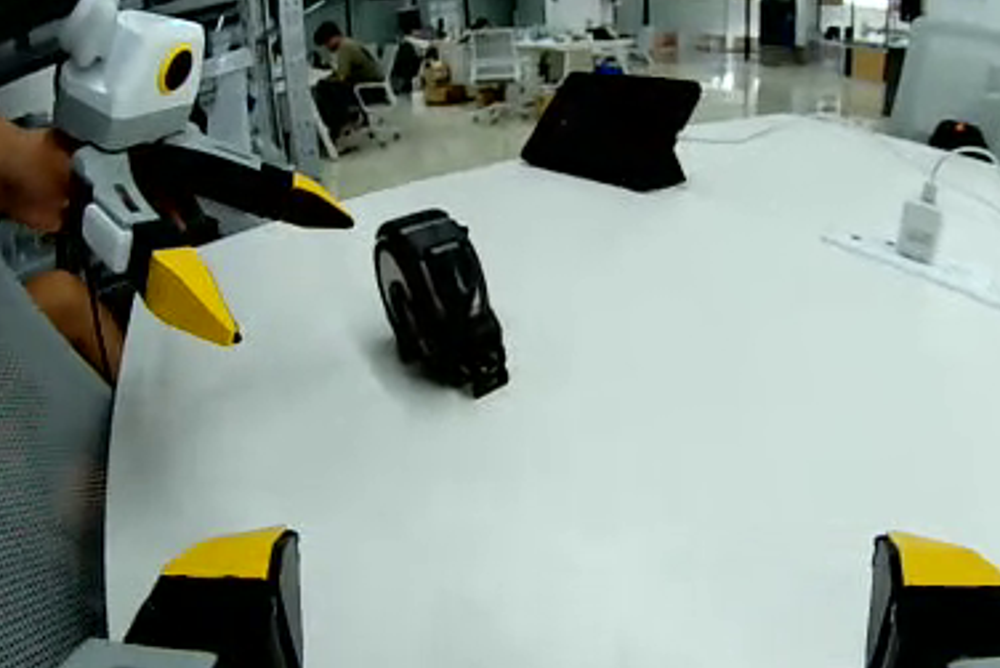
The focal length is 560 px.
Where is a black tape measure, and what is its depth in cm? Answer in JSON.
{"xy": [448, 328], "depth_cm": 29.6}
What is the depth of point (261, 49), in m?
1.276
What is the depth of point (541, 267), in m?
0.448
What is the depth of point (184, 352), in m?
0.334
